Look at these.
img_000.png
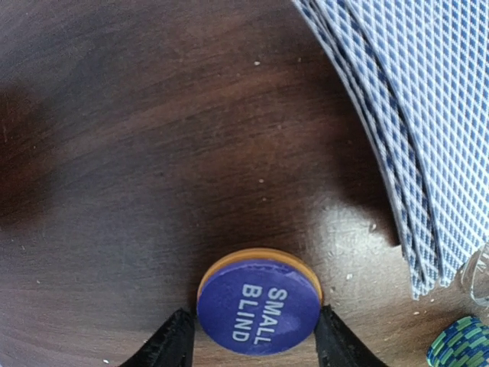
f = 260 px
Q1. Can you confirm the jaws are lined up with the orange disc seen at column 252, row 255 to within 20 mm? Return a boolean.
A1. false

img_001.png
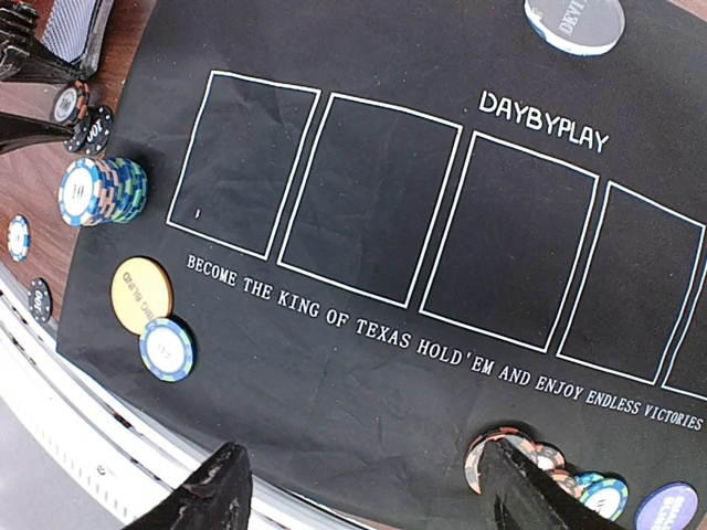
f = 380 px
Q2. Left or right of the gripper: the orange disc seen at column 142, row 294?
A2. left

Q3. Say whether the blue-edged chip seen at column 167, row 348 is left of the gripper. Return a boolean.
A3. true

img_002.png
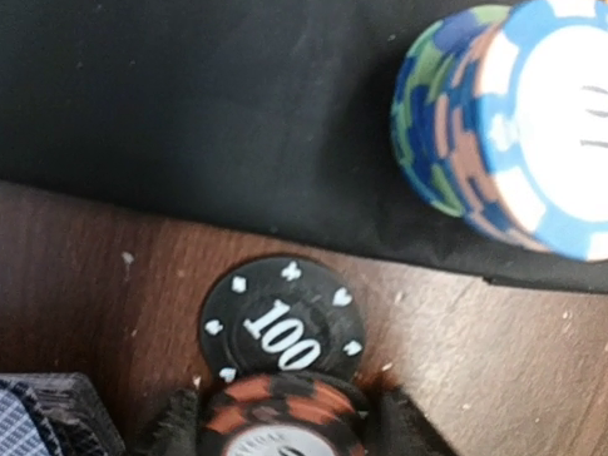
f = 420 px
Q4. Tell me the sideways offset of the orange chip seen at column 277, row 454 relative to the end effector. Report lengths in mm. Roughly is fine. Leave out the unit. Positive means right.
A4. -3

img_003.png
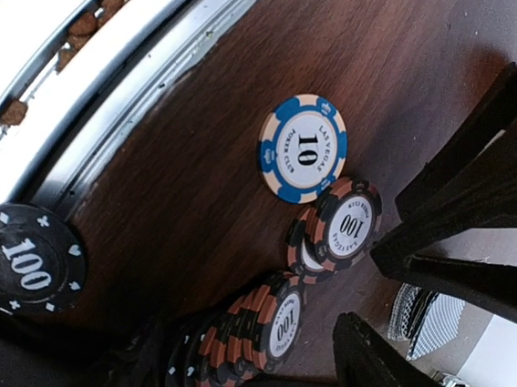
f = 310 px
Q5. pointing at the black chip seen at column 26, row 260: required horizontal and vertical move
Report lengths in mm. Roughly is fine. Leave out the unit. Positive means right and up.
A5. [-65, 33]

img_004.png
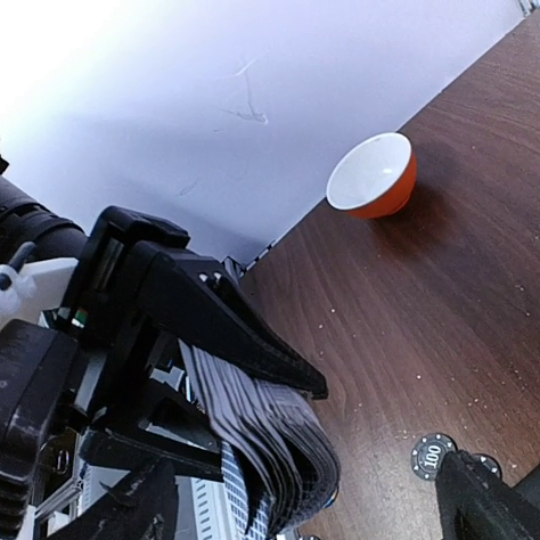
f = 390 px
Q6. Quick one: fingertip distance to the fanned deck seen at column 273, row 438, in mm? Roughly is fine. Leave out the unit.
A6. 18

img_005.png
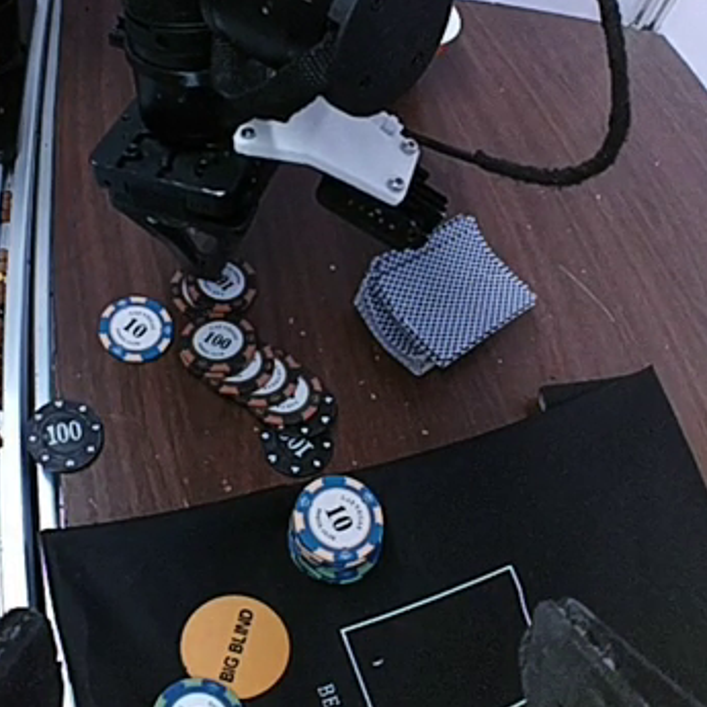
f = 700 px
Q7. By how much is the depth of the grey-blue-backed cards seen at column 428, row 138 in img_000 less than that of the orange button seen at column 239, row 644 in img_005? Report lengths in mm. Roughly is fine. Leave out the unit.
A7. 231

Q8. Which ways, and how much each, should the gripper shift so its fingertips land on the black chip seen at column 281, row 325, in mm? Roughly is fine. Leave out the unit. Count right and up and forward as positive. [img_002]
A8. [-2, 22, 8]

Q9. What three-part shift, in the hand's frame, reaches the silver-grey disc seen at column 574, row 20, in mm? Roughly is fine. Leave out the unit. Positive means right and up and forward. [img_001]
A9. [120, 149, 134]

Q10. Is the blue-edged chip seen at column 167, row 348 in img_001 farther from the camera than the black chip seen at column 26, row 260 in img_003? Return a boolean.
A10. true

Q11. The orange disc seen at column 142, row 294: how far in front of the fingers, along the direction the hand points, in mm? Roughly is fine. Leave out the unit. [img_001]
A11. 118

